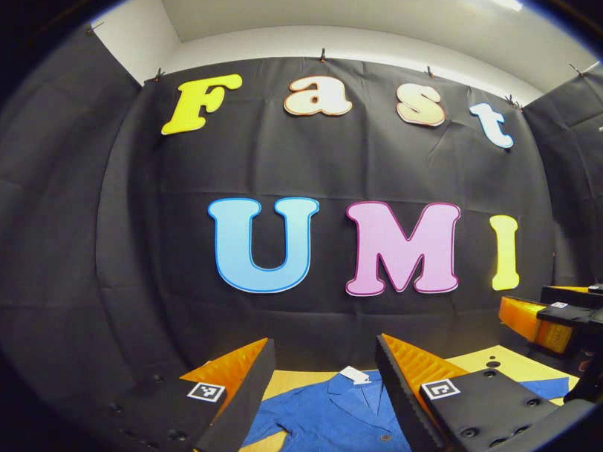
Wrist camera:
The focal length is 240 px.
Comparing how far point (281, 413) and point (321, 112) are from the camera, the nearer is point (281, 413).
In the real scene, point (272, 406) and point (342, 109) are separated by 112.2 centimetres, point to point.
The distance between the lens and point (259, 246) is 71.5 centimetres.
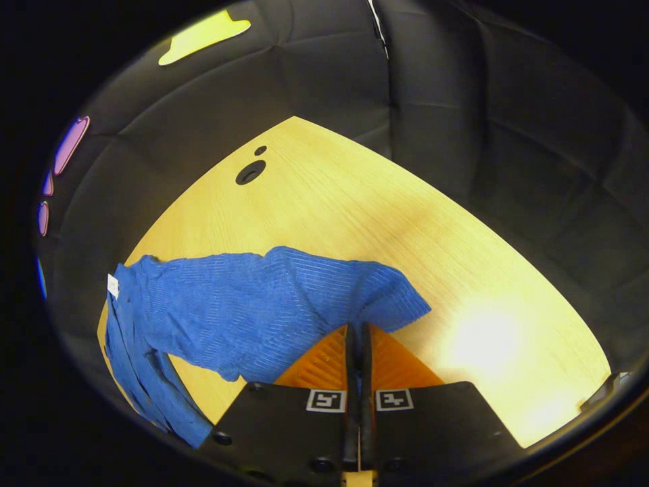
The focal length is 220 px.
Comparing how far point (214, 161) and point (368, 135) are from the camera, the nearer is point (214, 161).
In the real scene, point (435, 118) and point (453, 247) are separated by 59.3 centimetres, point to point.
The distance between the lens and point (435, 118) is 49.9 centimetres.
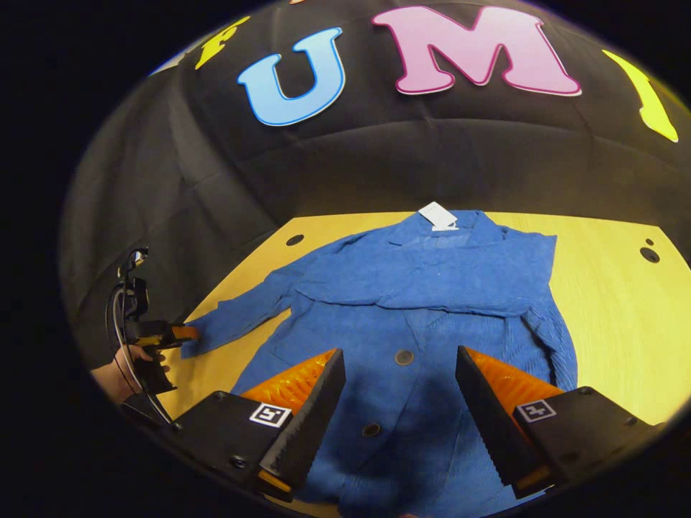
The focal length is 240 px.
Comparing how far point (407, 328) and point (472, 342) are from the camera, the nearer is point (472, 342).
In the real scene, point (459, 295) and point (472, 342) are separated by 7.8 centimetres, point to point.
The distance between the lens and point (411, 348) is 24.3 centimetres.
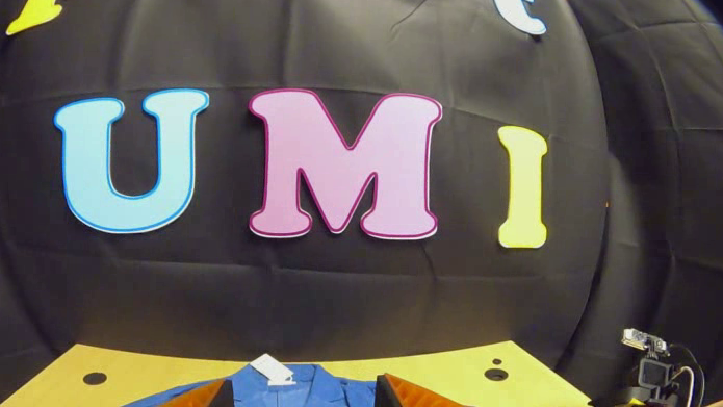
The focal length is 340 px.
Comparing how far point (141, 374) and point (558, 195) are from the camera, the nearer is point (141, 374).
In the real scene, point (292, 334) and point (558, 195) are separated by 83.4 centimetres, point to point.
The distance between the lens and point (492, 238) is 79.0 centimetres.
